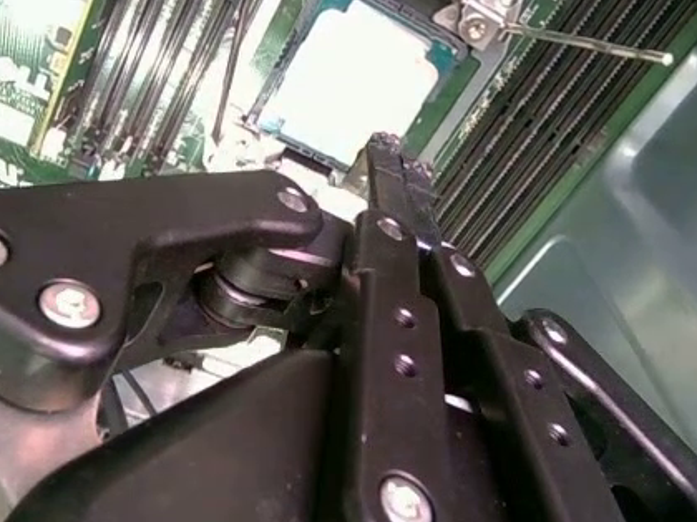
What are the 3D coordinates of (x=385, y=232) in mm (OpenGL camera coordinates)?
(7, 5, -117)

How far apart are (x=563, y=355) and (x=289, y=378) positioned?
5.3 centimetres

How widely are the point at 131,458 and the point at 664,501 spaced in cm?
7.7

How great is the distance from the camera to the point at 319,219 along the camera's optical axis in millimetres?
116

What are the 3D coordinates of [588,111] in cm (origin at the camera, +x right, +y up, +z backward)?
(8.1, 5.0, -22.1)

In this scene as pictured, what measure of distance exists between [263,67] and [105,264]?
0.477ft

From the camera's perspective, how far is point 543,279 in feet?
0.791

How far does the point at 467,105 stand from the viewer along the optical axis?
21.9 centimetres

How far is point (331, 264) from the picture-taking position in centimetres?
11.2

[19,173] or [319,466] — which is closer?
[319,466]

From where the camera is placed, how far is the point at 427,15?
20.1cm

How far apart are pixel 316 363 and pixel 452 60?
14.9 centimetres

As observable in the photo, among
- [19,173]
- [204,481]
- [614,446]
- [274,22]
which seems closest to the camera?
[204,481]

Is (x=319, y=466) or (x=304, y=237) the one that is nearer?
(x=319, y=466)

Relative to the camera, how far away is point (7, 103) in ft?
0.698

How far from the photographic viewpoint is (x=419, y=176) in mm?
155

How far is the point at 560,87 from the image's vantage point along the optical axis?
0.216 meters
